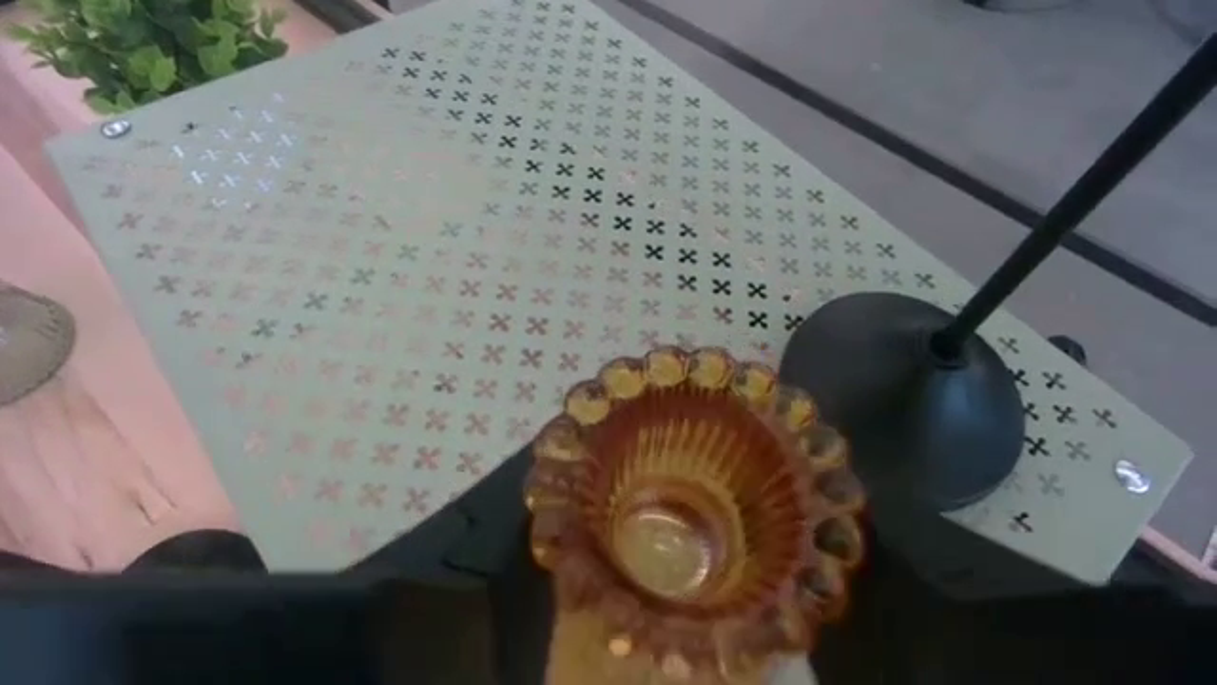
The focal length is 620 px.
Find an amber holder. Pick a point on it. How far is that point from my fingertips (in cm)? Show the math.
Where the fingertips would meet: at (668, 450), depth ~ 10.9 cm
Amber holder: at (695, 493), depth ~ 8.8 cm
Ahead = object depth - fingertip depth = 8.8 - 10.9 = -2.1 cm
Right of the fingertips ~ 0.2 cm
Down from the fingertips ~ 0.3 cm
Distance = sqrt(ahead**2 + right**2 + down**2) = sqrt((-2.1)**2 + 0.2**2 + 0.3**2) = 2.1 cm
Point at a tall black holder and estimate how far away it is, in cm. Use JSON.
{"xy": [894, 362], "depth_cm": 16.2}
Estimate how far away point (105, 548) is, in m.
0.272
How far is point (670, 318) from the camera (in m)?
0.192
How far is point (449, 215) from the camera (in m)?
0.208
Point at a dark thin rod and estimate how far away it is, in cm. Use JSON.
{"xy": [1185, 82], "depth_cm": 9.7}
